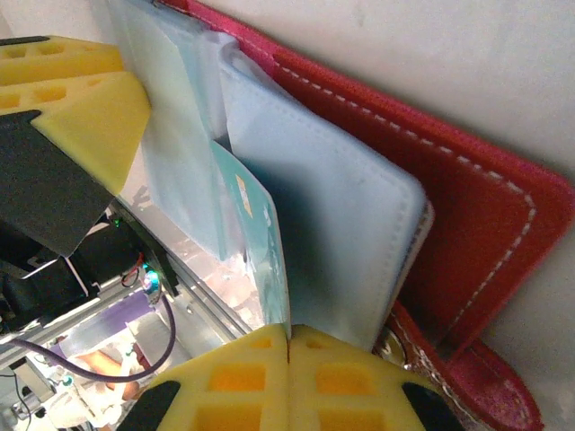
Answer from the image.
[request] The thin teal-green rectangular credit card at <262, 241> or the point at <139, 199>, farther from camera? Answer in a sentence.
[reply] Between the point at <139, 199> and the thin teal-green rectangular credit card at <262, 241>, the one that lies farther from the camera is the point at <139, 199>.
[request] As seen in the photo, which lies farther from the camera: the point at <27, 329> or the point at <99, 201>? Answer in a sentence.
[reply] Between the point at <99, 201> and the point at <27, 329>, the one that lies farther from the camera is the point at <27, 329>.
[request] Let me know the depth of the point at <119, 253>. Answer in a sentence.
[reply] Relative to the camera, the point at <119, 253> sits at a depth of 40.0 cm.
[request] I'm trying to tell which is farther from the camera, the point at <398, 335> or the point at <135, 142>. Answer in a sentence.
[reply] Seen from the camera, of the point at <398, 335> and the point at <135, 142> the further one is the point at <135, 142>.
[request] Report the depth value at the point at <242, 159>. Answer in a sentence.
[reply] The depth at the point at <242, 159> is 9.5 cm.
